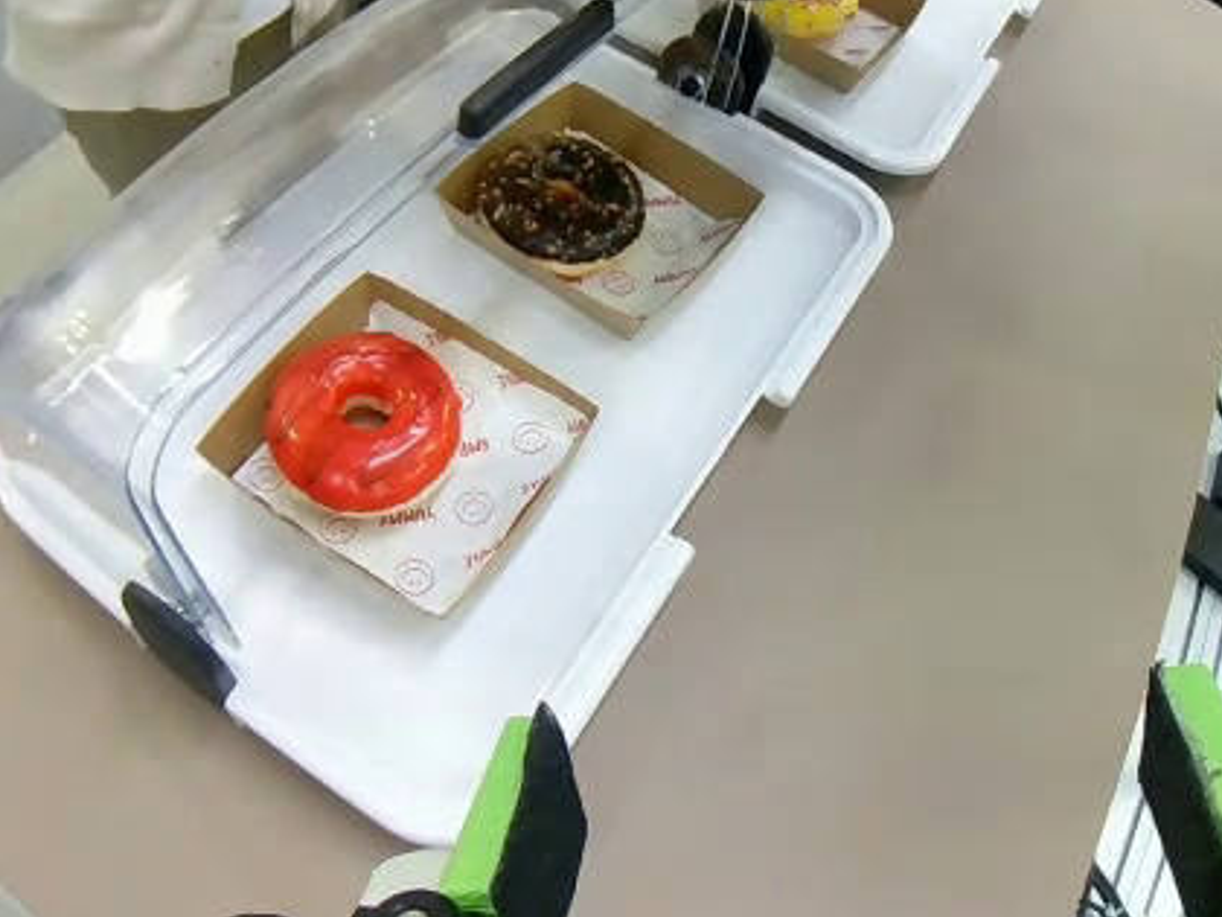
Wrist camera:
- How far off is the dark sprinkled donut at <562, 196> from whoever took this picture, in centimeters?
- It's roughly 56.1 centimeters from the lens.
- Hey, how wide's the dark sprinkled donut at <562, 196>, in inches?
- Just about 3.5 inches.
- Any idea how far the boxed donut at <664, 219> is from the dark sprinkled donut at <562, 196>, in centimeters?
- About 6.6 centimeters apart.
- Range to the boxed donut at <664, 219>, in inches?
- The camera is 23.6 inches from the boxed donut at <664, 219>.
